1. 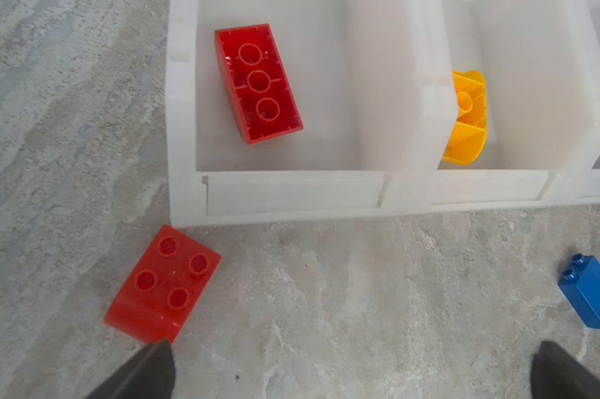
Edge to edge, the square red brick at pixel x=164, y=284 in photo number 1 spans 3.1 centimetres.
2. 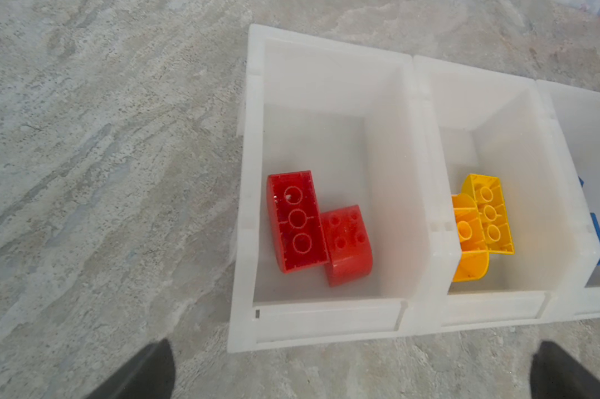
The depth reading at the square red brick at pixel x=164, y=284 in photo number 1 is 17.3 centimetres.
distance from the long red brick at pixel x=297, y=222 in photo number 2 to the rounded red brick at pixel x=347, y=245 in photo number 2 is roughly 3.8 centimetres
